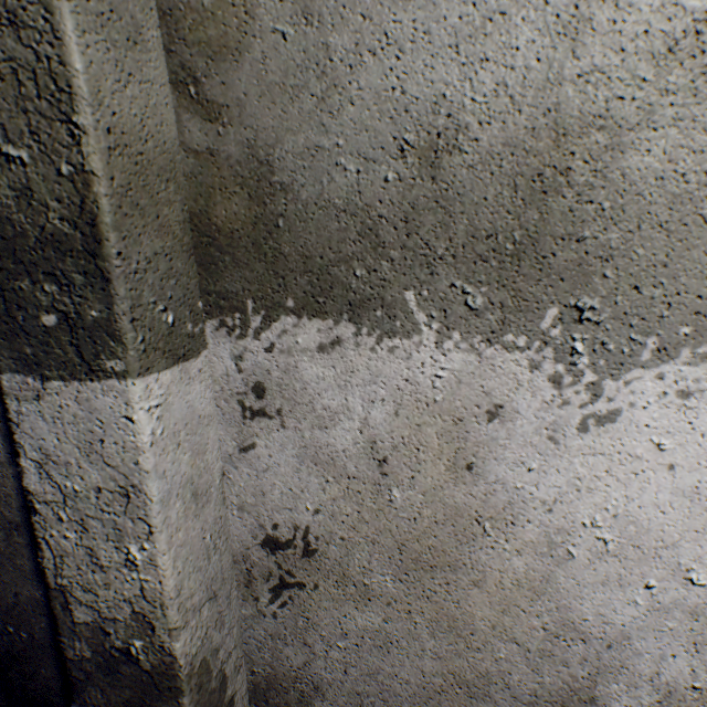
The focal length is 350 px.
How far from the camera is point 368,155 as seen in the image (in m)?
0.66

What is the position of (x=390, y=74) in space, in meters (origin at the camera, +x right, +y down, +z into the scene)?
(0.07, -0.49, 0.62)

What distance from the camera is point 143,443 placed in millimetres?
596

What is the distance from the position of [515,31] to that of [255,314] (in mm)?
673

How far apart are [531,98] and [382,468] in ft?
2.45

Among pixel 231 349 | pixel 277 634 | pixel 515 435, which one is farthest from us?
pixel 277 634

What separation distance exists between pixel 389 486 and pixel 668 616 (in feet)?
2.11

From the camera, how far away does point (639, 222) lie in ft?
2.03

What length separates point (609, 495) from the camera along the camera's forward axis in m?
0.72

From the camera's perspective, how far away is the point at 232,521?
2.82ft

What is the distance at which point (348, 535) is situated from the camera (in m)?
0.82

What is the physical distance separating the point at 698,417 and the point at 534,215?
0.49 m

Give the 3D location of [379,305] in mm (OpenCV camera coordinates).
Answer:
(52, -97, 712)

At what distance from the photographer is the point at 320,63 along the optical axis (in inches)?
24.8

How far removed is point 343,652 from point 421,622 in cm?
22

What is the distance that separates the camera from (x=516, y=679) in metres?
0.82

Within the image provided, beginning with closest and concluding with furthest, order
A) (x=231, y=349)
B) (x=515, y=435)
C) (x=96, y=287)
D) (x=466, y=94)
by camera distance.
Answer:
(x=96, y=287) < (x=466, y=94) < (x=515, y=435) < (x=231, y=349)

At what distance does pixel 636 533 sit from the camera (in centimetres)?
72

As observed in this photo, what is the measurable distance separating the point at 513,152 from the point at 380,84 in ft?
0.87

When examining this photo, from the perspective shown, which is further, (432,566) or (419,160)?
(432,566)

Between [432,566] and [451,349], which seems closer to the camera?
[451,349]

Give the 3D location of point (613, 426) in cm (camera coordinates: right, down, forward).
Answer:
(51, 14, 69)

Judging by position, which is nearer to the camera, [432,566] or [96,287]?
[96,287]
